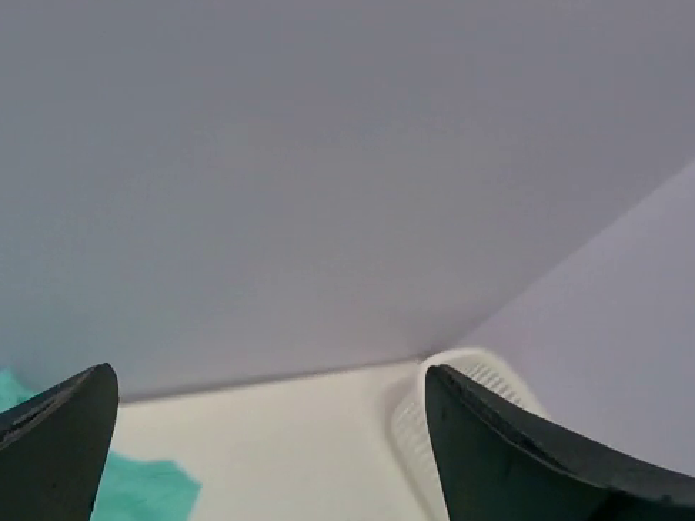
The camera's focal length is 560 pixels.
- After a 21 centimetres push forward along its pointing axis, is the end effector still shy of the sea-green cloth at pixel (146, 498)? True or false?
- False.
- Is the sea-green cloth at pixel (146, 498) left or right of the gripper, and by how much?
- The arm's lateral step to align the jaws with the sea-green cloth at pixel (146, 498) is 11.3 centimetres left.
